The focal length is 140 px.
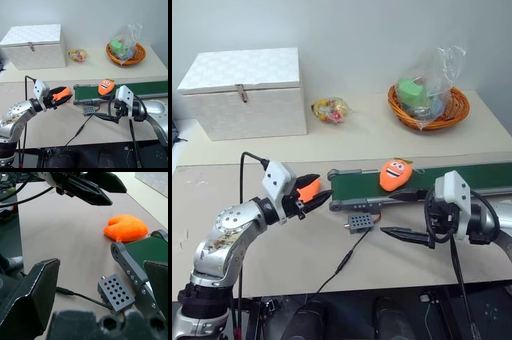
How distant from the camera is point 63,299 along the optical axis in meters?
0.25

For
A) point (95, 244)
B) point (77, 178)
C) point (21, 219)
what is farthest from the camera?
point (21, 219)

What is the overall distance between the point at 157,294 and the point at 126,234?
0.24m

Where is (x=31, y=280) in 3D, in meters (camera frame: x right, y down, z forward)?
(-0.025, 0.011, 0.066)

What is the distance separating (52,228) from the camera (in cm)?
37.4

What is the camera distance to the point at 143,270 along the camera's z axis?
207mm

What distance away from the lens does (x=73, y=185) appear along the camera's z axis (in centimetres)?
21.1

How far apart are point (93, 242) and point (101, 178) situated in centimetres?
14.2

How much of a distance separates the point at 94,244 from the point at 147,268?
9.50 inches

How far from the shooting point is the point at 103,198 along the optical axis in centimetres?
20.4

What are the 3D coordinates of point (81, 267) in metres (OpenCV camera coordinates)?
(-0.006, 0.024, 0.290)

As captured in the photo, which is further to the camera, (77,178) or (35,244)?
(35,244)

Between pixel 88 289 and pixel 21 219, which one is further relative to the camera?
pixel 21 219

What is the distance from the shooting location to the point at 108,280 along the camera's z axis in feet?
0.79

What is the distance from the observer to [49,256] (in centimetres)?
31.4

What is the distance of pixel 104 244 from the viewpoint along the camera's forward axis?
1.084 ft

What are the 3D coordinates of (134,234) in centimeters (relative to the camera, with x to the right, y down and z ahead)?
(11.7, -5.0, 30.9)

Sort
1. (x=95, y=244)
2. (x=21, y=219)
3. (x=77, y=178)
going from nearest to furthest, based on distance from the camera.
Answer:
1. (x=77, y=178)
2. (x=95, y=244)
3. (x=21, y=219)

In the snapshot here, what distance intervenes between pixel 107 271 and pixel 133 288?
0.06 meters

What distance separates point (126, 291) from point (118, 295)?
0.047 ft

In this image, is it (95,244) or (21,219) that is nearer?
(95,244)

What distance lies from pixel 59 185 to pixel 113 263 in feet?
0.60

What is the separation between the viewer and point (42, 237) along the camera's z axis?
13.94 inches
